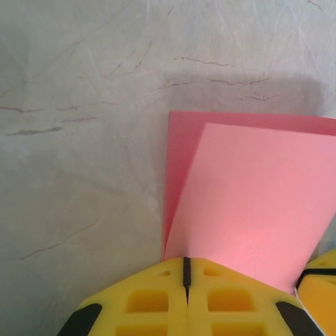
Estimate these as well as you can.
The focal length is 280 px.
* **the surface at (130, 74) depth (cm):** 6.6
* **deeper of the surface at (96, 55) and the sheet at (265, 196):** sheet at (265, 196)
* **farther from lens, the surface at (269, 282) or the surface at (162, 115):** surface at (269, 282)
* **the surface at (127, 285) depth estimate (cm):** 7.1
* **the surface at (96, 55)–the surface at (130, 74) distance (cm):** 0.9
